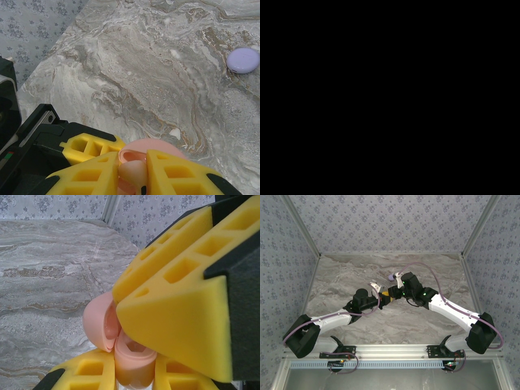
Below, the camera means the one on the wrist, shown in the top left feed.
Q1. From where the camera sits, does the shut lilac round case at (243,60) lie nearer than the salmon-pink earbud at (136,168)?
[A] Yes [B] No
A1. [B] No

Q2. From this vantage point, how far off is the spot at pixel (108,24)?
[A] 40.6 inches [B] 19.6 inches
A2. [B] 19.6 inches

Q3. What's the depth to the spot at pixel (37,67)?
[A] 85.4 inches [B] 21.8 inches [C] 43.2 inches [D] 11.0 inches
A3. [B] 21.8 inches

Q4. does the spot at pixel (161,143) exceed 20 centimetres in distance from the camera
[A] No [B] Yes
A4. [A] No

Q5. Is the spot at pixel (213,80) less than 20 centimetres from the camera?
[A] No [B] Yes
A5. [A] No

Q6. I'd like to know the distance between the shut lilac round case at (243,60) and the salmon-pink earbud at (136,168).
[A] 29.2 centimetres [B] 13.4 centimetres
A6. [A] 29.2 centimetres

